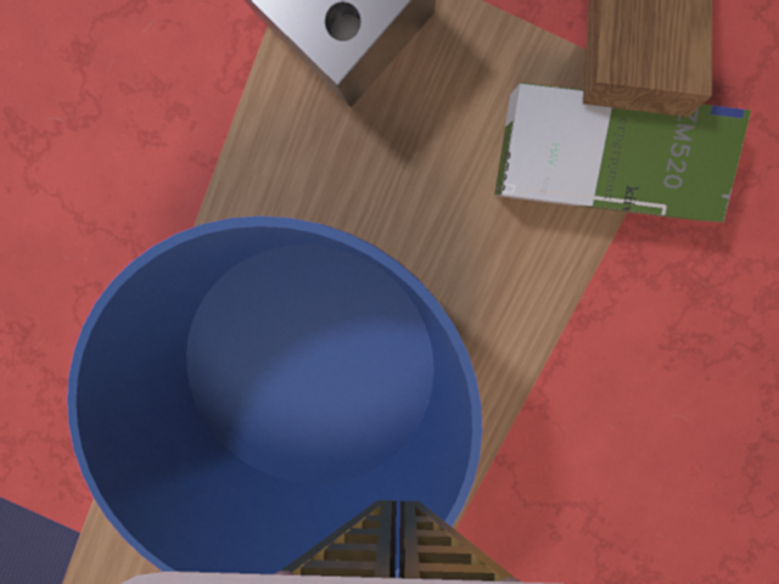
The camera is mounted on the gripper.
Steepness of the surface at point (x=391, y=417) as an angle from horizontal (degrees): 0 degrees
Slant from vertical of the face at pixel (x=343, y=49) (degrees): 90 degrees
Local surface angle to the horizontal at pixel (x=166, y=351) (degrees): 77 degrees
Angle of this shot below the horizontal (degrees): 79 degrees
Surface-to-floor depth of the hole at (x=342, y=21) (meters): 0.016 m
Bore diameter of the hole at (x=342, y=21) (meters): 0.017 m
